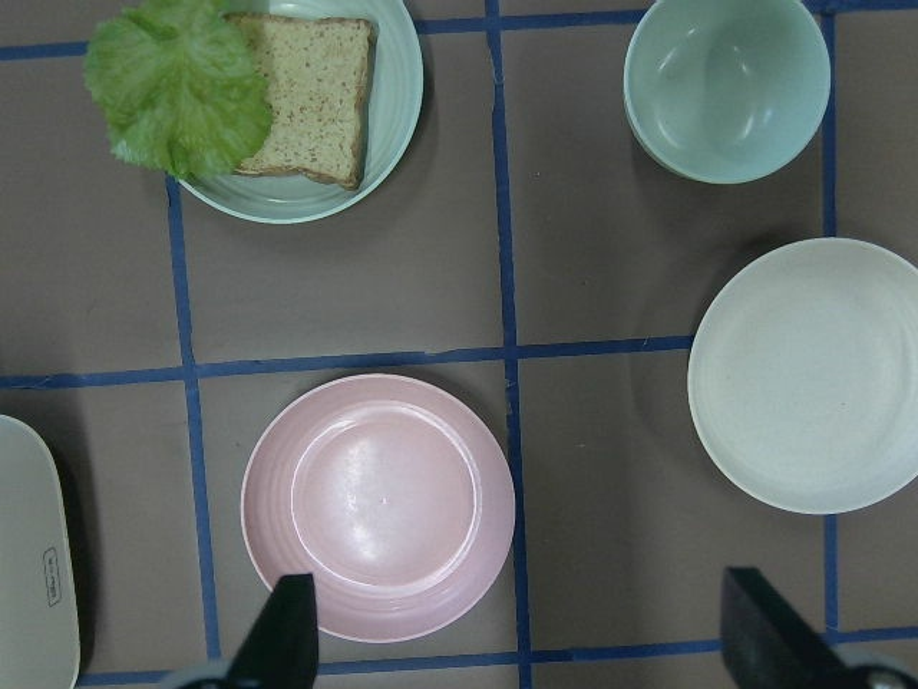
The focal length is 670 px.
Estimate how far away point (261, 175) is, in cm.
47.9
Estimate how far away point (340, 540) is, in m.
0.53
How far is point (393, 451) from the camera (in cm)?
52.1
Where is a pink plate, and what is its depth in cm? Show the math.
Location: (376, 505)
Edges: (274, 420), (485, 593)
Size in the image = sqrt((485 - 274)^2 + (593 - 420)^2) = 273 px
Real size ≈ 21.0 cm
Depth = focal length * real size / size in the image = 670 * 21.0 / 273 = 51.5 cm
